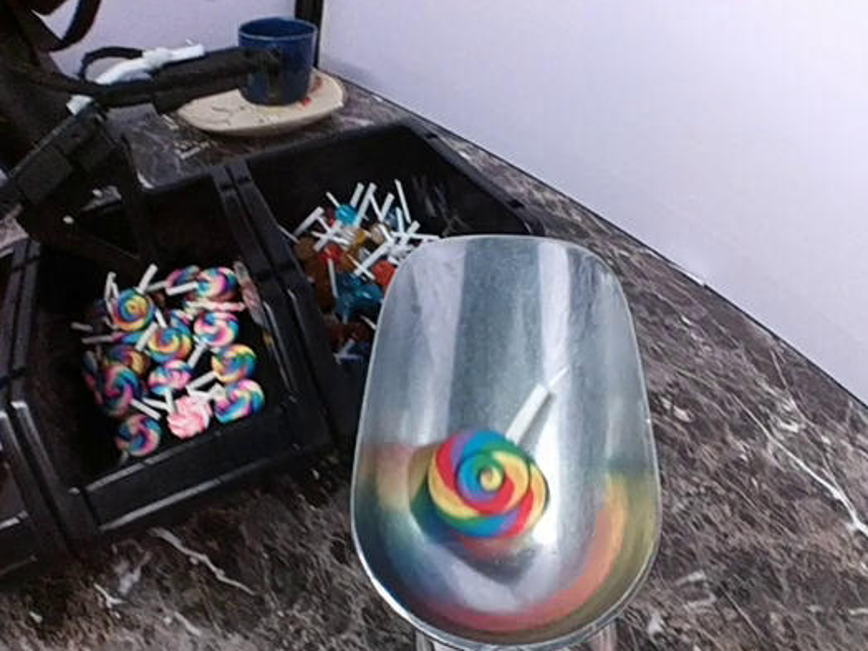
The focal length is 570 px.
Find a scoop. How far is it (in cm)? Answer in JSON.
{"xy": [507, 333], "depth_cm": 12.9}
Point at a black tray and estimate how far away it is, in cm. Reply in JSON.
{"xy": [282, 183], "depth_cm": 29.9}
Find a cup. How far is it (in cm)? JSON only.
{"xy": [290, 35], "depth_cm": 53.4}
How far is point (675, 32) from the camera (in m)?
0.426
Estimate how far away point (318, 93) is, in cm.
57.6
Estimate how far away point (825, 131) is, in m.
0.396
